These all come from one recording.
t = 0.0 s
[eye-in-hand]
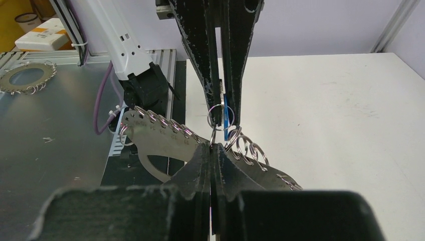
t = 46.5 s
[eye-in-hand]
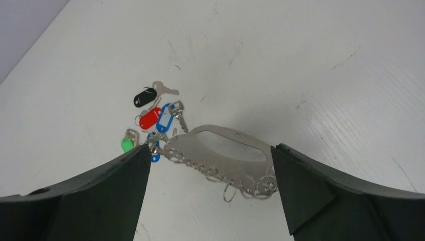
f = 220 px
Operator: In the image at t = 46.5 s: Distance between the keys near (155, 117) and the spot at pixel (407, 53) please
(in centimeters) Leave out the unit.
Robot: 33
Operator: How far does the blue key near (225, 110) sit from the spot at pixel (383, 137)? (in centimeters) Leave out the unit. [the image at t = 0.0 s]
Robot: 53
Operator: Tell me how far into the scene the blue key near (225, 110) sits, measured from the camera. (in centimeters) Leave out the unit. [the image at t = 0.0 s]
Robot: 14
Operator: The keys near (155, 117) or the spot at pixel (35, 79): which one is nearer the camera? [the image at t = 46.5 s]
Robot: keys near (155, 117)
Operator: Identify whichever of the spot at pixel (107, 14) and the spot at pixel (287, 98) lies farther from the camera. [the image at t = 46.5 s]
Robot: spot at pixel (107, 14)
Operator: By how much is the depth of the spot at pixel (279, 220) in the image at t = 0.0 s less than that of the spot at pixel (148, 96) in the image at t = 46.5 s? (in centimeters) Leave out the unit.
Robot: 32
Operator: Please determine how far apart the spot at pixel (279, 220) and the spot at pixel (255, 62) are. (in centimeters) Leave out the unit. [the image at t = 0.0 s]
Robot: 71
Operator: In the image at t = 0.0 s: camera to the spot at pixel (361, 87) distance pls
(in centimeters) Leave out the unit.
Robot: 62
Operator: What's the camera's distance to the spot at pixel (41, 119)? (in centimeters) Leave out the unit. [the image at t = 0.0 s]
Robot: 54
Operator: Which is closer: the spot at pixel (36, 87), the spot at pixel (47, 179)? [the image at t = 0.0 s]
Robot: spot at pixel (47, 179)
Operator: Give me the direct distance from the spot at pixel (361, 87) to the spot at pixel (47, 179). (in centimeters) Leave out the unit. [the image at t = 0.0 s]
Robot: 82
